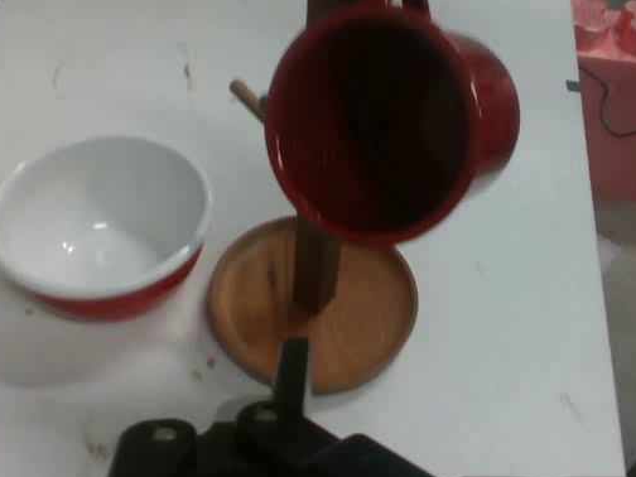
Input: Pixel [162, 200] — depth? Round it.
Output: approximately 23 inches
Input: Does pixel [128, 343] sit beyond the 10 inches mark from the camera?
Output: yes
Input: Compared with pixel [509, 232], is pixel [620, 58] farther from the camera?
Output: yes
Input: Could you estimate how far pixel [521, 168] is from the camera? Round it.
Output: approximately 27 inches
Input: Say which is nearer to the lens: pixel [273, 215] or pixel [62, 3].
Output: pixel [273, 215]
